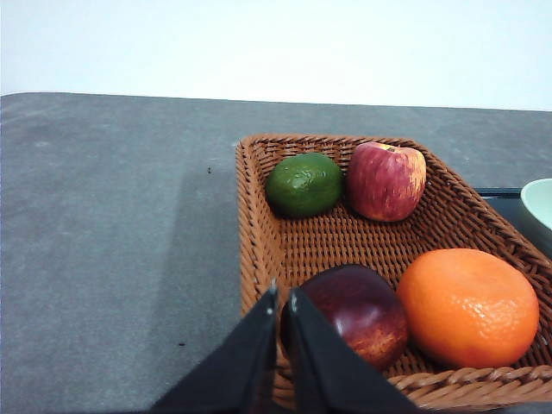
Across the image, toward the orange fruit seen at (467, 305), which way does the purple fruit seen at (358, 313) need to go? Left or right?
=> Right.
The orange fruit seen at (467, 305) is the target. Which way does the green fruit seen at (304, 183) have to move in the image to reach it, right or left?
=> Right.
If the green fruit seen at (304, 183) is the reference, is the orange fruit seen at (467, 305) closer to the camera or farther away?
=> Closer.
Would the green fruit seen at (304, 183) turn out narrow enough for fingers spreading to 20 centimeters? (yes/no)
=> Yes.
